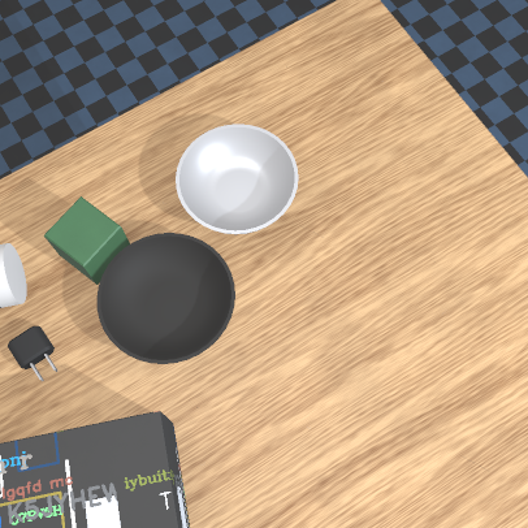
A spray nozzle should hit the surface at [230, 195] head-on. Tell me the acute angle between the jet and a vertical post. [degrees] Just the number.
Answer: 0
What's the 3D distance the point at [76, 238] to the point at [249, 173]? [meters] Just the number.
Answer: 0.157
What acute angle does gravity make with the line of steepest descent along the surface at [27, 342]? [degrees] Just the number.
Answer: 90
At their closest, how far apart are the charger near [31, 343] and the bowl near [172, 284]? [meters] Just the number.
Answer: 0.046
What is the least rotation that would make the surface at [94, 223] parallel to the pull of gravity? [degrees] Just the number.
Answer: 90
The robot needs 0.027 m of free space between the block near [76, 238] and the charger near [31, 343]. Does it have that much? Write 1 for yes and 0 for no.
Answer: 1
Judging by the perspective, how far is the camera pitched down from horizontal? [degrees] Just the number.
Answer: 68
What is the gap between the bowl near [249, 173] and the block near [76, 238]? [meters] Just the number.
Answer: 0.051
